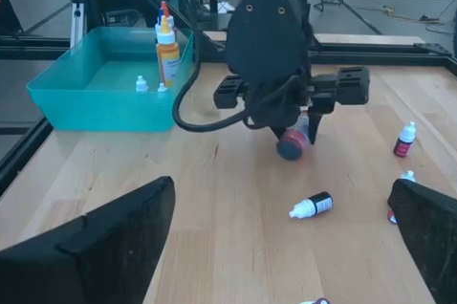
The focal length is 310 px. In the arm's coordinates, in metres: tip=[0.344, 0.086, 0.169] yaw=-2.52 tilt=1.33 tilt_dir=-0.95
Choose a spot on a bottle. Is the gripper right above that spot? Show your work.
Bottle: at (408, 132)
Where the gripper would land: below the image
Error right in the image ≈ 0.190 m
Error up in the image ≈ 0.258 m
Image right, in the arm's axes = (cos(yaw), sin(yaw)) = (cos(-2.52), sin(-2.52)) = (-0.813, -0.582)
Image up, in the arm's axes = (-sin(yaw), cos(yaw)) = (0.582, -0.813)
Move = error right × image right + error up × image up = 0.190 × (-0.813, -0.582) + 0.258 × (0.582, -0.813) = (-0.004, -0.320) m
Goal = tip + move = (0.344, 0.086) + (-0.004, -0.320) = (0.340, -0.234) m
Distance to move = √((-0.004)² + (-0.320)²) = 0.320 m
Lined up (within 0.02 m)? 0.320 ≥ 0.02, so no
